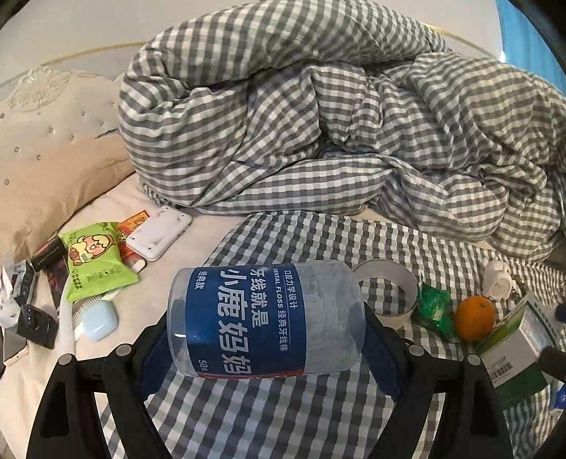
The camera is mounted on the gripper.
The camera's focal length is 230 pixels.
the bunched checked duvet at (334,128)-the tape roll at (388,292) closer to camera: The tape roll.
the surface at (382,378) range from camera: 68 mm.
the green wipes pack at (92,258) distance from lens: 220 mm.
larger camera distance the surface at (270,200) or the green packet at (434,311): The surface at (270,200).
